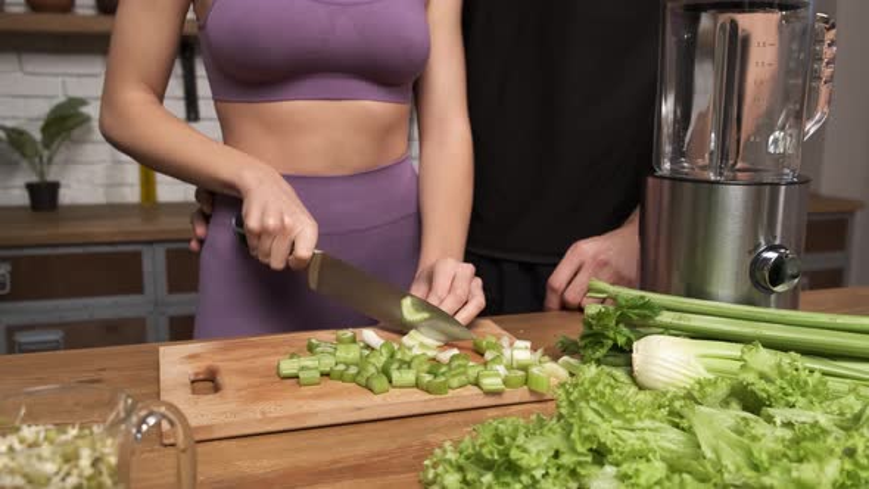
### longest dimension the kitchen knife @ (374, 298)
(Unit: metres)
0.32

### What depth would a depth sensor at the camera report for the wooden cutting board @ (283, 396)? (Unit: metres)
1.47

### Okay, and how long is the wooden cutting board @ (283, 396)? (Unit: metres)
0.42

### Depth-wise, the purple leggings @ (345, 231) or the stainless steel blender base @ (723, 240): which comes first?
stainless steel blender base

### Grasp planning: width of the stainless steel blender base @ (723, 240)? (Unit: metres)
0.19

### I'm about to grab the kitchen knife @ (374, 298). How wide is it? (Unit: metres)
0.05

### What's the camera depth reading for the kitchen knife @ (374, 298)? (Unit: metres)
1.68

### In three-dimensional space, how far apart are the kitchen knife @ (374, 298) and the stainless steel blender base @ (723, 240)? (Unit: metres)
0.43

